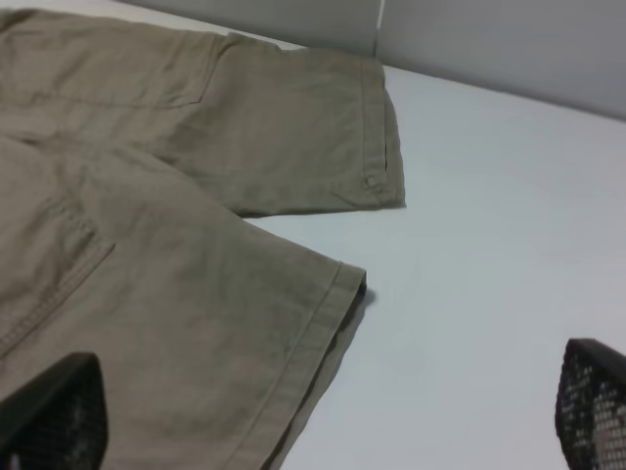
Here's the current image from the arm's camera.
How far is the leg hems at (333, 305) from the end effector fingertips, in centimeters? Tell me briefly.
31.3 cm, roughly.
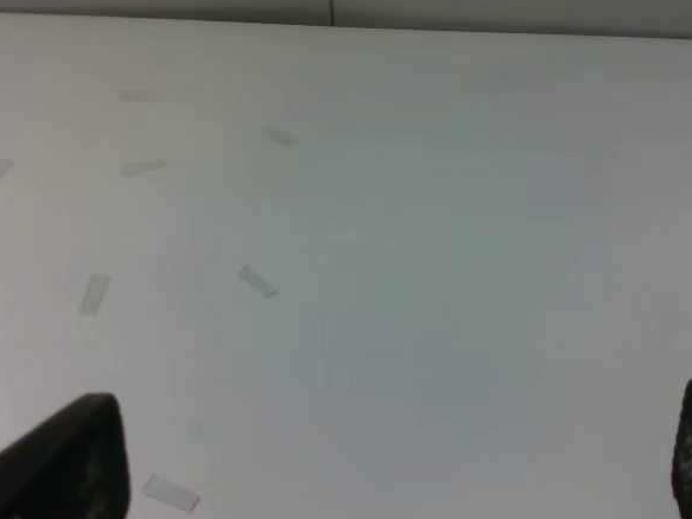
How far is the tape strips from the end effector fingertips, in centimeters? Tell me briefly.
35.3 cm, roughly.
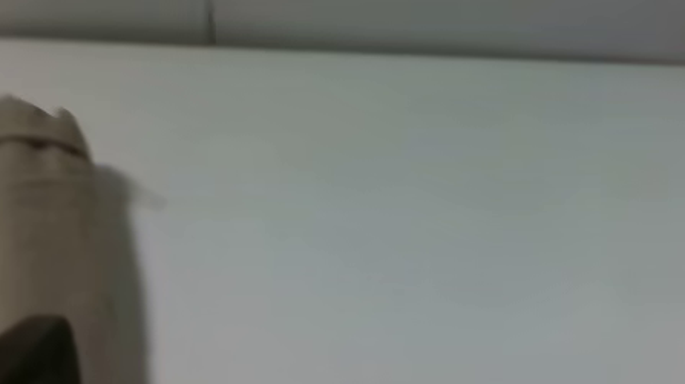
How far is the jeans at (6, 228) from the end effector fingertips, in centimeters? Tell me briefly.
41.4 cm, roughly.
